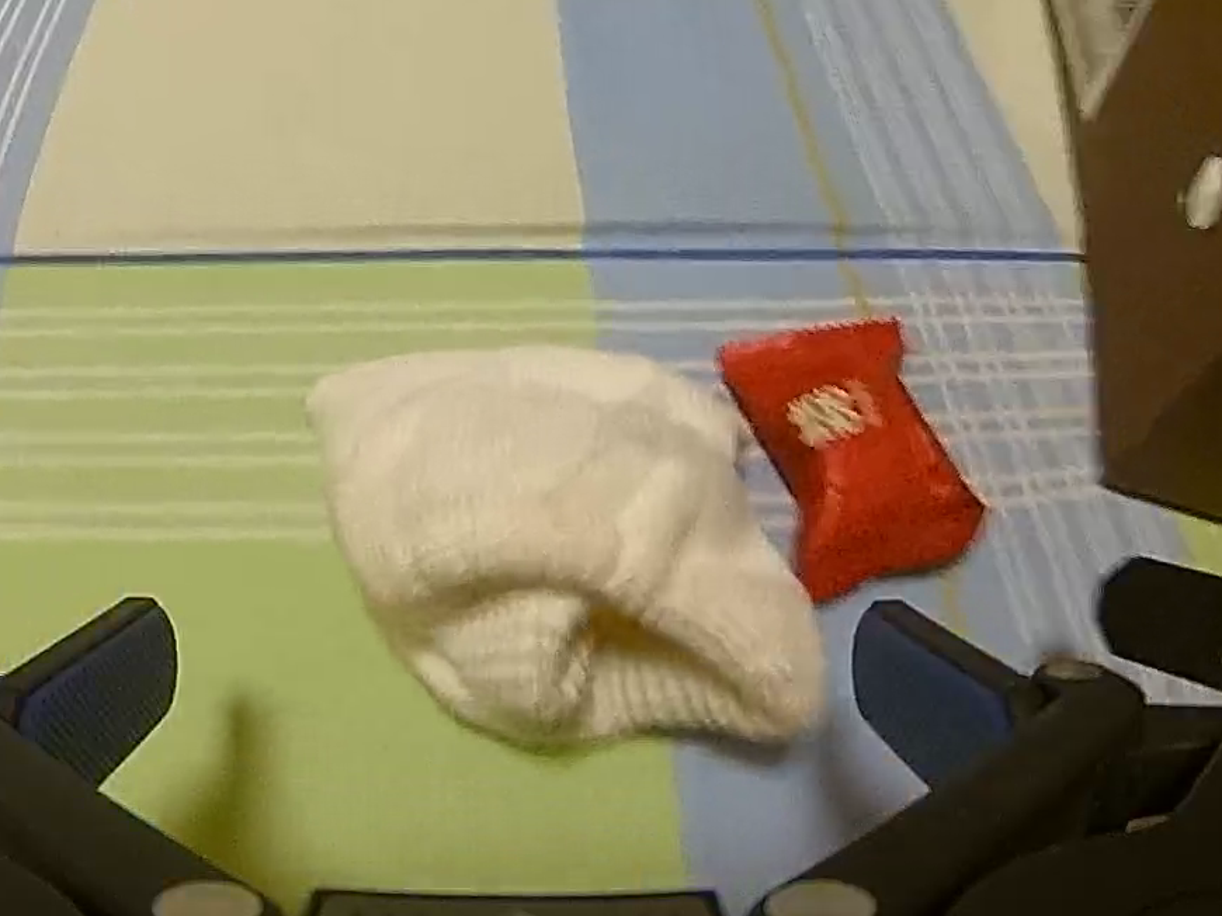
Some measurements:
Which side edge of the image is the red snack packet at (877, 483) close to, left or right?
Right
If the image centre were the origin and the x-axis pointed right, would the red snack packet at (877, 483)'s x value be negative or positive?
Positive
